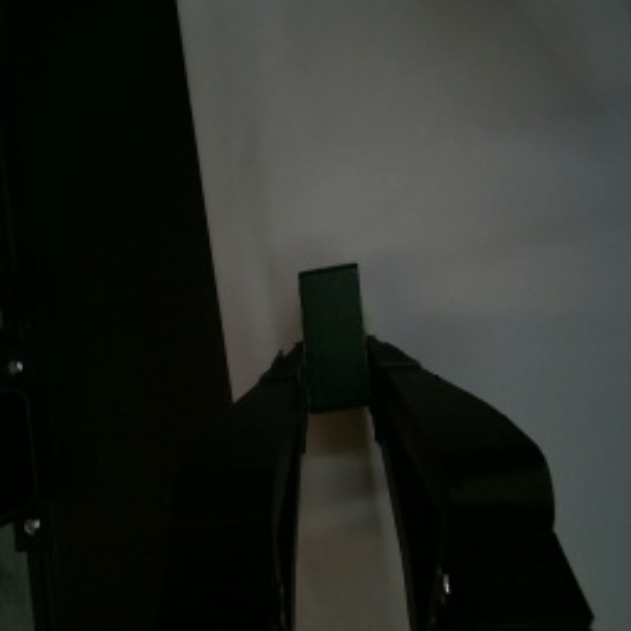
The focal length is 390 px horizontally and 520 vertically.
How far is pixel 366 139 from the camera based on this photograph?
0.574ft

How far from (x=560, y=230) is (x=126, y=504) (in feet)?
0.704

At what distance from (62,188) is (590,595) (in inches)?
10.85

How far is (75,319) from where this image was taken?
0.614ft

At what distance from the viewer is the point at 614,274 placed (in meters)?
0.158

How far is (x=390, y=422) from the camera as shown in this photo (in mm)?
114

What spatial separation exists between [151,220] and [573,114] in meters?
0.194

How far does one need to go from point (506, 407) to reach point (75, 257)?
0.681ft

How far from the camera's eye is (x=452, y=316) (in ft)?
0.545

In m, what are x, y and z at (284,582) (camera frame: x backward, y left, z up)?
(-0.096, 0.008, -0.050)

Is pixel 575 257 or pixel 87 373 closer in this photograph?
pixel 575 257

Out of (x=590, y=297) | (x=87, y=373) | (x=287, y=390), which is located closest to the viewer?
(x=287, y=390)

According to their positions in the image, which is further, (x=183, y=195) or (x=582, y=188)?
(x=183, y=195)

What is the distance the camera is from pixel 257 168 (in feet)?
0.593

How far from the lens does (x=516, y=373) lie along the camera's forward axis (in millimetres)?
161

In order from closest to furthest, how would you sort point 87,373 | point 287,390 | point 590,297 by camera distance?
point 287,390 → point 590,297 → point 87,373

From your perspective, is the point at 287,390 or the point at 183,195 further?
the point at 183,195

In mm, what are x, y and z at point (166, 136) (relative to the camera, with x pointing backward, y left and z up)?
(-188, 74, 66)

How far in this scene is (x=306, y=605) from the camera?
16.7 centimetres

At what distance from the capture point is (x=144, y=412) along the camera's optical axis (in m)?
0.181

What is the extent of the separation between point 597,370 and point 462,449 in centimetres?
11.8

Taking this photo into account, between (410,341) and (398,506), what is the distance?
2.69 inches

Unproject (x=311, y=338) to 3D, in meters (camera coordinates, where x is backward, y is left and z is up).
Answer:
(-0.129, 0.002, -0.006)
